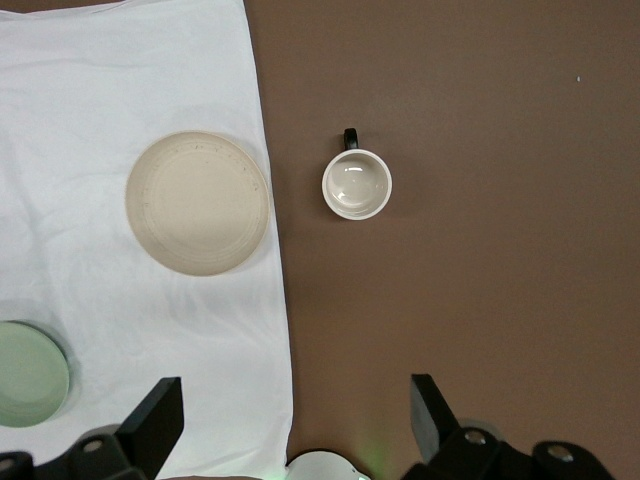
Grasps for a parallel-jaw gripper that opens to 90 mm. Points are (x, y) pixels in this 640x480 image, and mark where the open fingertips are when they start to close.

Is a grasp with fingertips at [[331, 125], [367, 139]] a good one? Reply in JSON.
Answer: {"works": false, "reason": "off_balance"}

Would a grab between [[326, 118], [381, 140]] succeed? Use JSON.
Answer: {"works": false, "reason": "off_balance"}

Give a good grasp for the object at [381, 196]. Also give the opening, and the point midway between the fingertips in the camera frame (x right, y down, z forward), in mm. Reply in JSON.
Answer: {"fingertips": [[339, 140], [392, 168]], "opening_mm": 90, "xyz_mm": [67, -133, 590]}

